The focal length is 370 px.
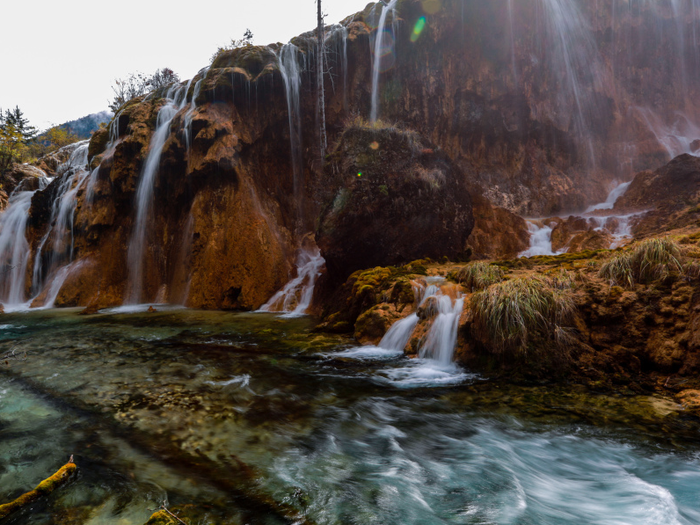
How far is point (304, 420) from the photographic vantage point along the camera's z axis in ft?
14.3

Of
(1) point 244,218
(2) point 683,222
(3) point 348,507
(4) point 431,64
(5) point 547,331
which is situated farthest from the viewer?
(4) point 431,64

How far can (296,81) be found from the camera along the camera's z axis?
17387 millimetres

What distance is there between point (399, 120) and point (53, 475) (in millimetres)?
18179

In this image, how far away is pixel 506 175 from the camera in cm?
1778

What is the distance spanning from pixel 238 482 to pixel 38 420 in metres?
2.91

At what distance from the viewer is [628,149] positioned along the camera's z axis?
1855 centimetres

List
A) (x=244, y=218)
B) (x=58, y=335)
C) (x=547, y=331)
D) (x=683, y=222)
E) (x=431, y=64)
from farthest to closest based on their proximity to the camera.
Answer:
(x=431, y=64) > (x=244, y=218) > (x=683, y=222) > (x=58, y=335) > (x=547, y=331)

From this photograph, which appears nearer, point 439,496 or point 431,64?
point 439,496

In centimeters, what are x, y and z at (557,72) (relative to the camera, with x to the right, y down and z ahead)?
(953, -886, 1863)

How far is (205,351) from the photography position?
7271 millimetres

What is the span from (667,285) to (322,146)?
14.7 meters

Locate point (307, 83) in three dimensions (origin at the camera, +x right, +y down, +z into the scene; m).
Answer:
(-2.17, -8.58, 17.85)

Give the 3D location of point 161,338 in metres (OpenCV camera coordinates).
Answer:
(-4.71, 1.87, 8.55)

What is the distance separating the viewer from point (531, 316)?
6092 millimetres

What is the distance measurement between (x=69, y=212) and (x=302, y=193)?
11.7 metres

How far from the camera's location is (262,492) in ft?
9.47

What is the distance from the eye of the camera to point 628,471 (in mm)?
3605

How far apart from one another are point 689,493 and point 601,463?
60cm

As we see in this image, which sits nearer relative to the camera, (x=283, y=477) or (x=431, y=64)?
(x=283, y=477)

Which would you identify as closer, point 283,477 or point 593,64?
point 283,477

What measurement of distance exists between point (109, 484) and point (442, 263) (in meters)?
9.55

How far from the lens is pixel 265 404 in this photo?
470 centimetres
